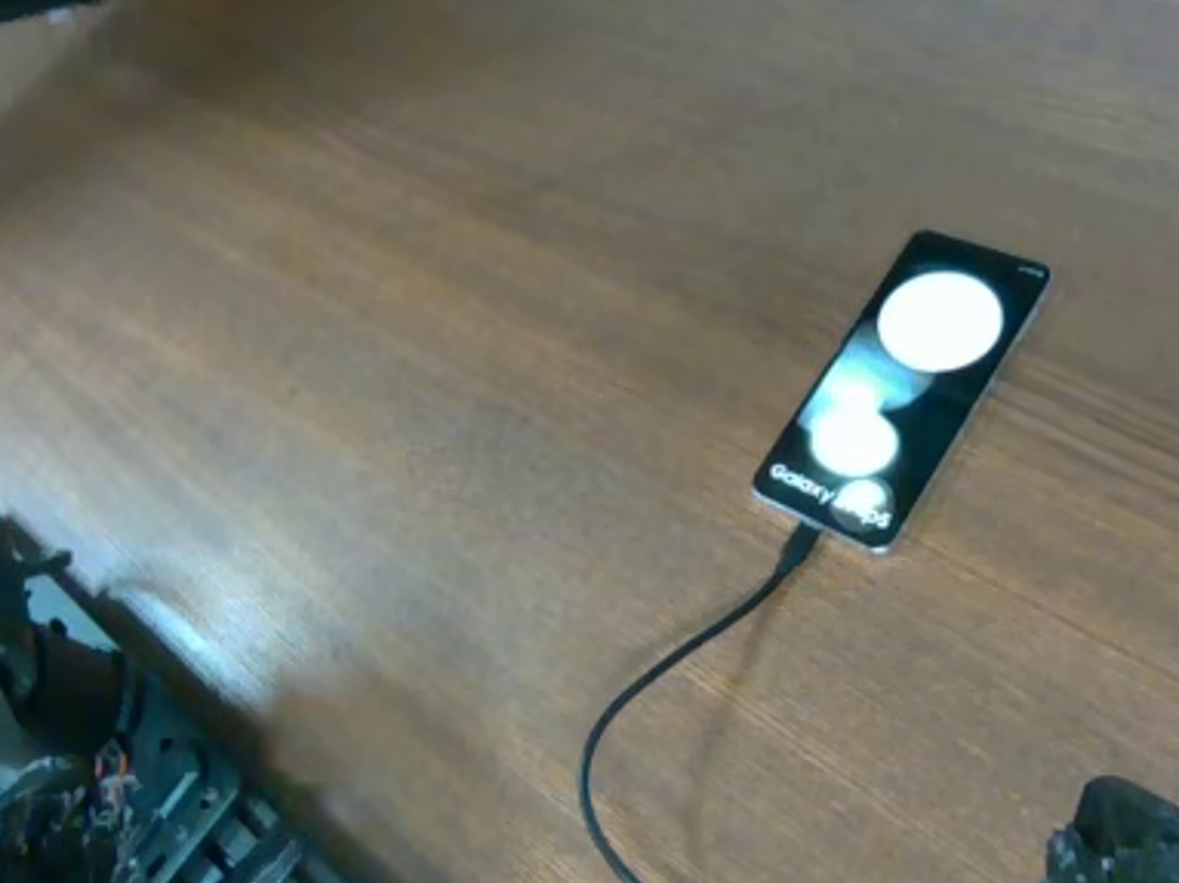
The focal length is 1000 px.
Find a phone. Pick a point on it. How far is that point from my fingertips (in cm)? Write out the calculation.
Where the fingertips would meet: pixel (592, 819), depth ≈ 9.5 cm
Phone: pixel (860, 450), depth ≈ 45.5 cm
Forward = object depth - fingertip depth = 45.5 - 9.5 = 36.0 cm
Right of the fingertips ≈ 12.1 cm
Down from the fingertips ≈ -3.6 cm
Distance = √(forward² + right² + down²) = √(36.0² + 12.1² + (-3.6)²) = 38.1 cm
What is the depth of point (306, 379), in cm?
58.9
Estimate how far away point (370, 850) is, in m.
0.438
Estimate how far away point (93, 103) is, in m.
0.820
